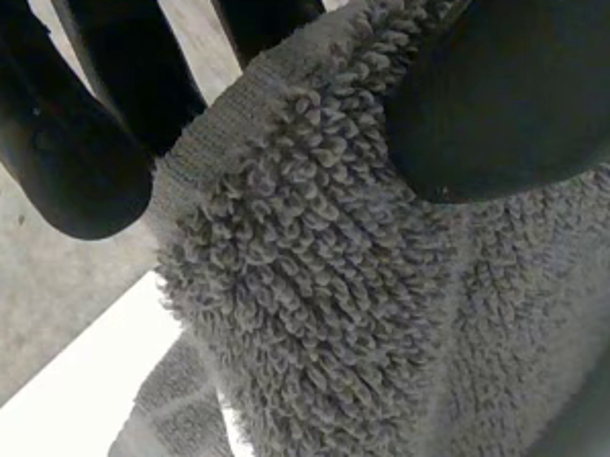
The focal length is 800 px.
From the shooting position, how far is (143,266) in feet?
2.194

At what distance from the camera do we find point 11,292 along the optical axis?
634 mm

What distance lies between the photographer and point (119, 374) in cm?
53.3

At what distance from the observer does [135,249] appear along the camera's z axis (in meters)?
0.666
